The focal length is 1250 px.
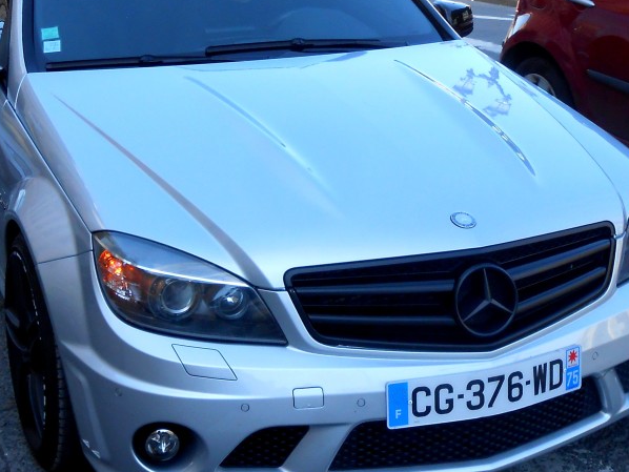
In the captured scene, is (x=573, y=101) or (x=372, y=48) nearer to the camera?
(x=372, y=48)

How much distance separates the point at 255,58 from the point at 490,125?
90 cm

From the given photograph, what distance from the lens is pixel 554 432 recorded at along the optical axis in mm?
3240

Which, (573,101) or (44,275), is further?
(573,101)

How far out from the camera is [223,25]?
14.1 feet

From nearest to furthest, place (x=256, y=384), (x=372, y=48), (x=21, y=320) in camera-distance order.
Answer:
(x=256, y=384)
(x=21, y=320)
(x=372, y=48)

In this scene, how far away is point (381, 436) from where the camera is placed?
302 cm

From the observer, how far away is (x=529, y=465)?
12.1 feet

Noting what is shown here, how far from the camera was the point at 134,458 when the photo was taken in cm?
305

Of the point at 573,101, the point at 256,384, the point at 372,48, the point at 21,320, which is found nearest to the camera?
the point at 256,384

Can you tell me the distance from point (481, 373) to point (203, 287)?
69cm

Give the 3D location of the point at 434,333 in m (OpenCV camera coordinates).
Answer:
(0.29, 0.23, 3.02)

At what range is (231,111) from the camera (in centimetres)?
364

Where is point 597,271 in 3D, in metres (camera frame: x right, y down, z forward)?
(0.74, 0.09, 3.28)

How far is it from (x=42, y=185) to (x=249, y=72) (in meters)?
0.87

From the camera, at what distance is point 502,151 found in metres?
3.52

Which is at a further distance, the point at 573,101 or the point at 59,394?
the point at 573,101

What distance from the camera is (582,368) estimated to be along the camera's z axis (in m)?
3.19

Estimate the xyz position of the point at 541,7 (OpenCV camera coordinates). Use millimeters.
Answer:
(1210, -1220, 6710)

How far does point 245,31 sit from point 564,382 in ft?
5.91

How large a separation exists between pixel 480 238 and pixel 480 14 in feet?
46.0

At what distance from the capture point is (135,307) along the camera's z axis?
118 inches

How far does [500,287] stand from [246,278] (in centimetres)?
62
